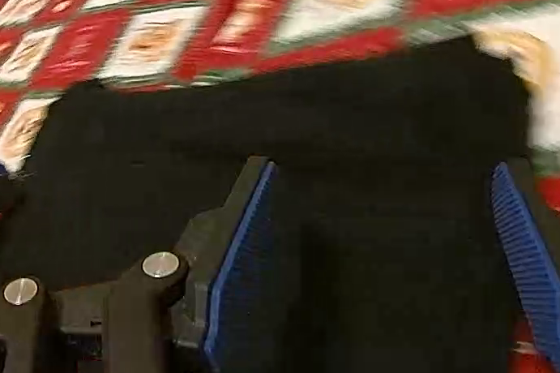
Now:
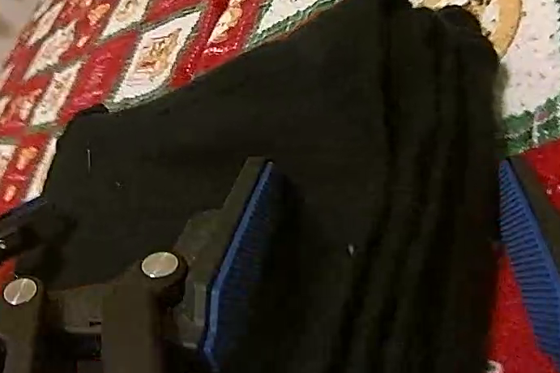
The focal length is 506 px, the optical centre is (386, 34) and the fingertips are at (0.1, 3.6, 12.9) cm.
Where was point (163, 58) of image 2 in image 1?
[160, 45]
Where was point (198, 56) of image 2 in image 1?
[205, 51]
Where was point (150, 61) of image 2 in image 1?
[144, 44]
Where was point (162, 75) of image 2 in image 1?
[160, 61]
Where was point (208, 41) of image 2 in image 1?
[216, 39]
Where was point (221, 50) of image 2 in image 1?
[234, 51]
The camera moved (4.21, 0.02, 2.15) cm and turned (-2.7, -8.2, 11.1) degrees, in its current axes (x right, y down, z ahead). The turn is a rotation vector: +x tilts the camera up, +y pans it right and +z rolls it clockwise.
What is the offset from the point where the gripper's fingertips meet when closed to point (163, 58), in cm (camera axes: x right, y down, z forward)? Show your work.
Match in image 1: (160, 45)
Lens distortion: large, but it has little effect on this depth
Corrected for the turn = (160, 45) rotated by (2.7, 8.2, -11.1) degrees = (246, 56)
Disparity in x = 246 - 163 = 83 px
Pixels from centre = 246 - 386 = -140 px
Depth = (focal length × move right - pixels from centre × move ahead) / disparity = (506 × 4.21 - (-140) × 2.15) / 83 = (2130.26 - (-301)) / 83 = 2431.26 / 83 = 29.3 cm
Right of the camera ≈ -13.9 cm
Down from the camera ≈ 1.5 cm
Offset = (right, down, depth) - fingertips = (-13.9, 1.5, 29.3) - (0.1, 3.6, 12.9) = (-14.0, -2.1, 16.4) cm
Between the fingers? no
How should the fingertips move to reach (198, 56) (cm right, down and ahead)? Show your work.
Match in image 1: (205, 51)
Lens distortion: small
Corrected for the turn = (205, 51) rotated by (2.7, 8.2, -11.1) degrees = (287, 53)
Disparity in x = 287 - 198 = 89 px
Pixels from centre = 287 - 386 = -99 px
Depth = (focal length × move right - pixels from centre × move ahead) / disparity = (506 × 4.21 - (-99) × 2.15) / 89 = (2130.26 - (-212.85)) / 89 = 2343.11 / 89 = 26.3 cm
Right of the camera ≈ -10.3 cm
Down from the camera ≈ 1.2 cm
Offset = (right, down, depth) - fingertips = (-10.3, 1.2, 26.3) - (0.1, 3.6, 12.9) = (-10.4, -2.4, 13.4) cm
Between the fingers? no
